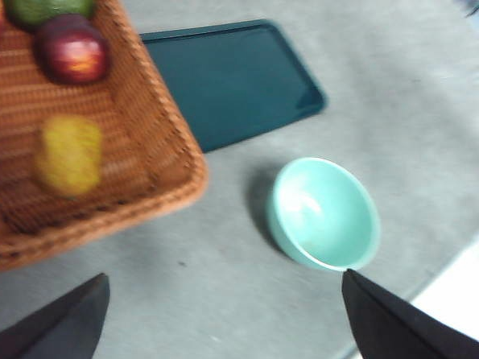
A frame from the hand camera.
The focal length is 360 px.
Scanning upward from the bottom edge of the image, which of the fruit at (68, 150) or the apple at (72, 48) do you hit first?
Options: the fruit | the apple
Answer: the fruit
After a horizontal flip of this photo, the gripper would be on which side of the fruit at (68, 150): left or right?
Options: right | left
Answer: left
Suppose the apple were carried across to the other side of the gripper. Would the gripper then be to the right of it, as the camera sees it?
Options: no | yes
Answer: no
